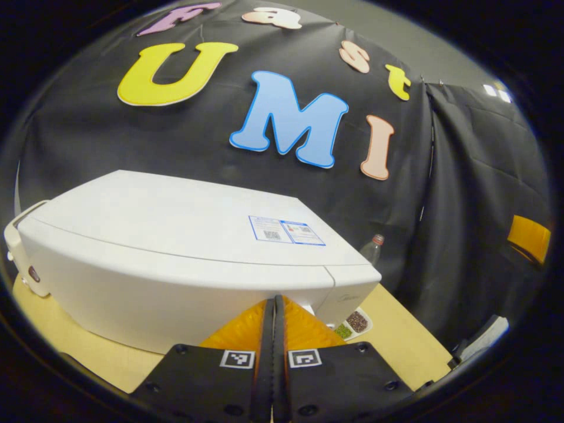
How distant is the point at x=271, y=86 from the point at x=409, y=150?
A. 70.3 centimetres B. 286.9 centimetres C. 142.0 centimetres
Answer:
A
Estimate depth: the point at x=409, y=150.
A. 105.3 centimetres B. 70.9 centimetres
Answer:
B
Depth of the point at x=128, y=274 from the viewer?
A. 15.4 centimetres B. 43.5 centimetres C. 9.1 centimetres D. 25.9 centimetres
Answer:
C
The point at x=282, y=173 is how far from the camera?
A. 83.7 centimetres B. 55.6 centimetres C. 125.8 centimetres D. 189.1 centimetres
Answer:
B
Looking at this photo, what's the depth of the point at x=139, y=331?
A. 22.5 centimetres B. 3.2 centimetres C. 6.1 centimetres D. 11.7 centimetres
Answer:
D
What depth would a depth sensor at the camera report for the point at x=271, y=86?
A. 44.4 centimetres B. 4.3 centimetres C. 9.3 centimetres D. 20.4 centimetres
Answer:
A
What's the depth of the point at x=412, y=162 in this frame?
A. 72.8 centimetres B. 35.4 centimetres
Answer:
A
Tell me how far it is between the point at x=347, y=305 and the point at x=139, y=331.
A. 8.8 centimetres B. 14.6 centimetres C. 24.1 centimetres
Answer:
C
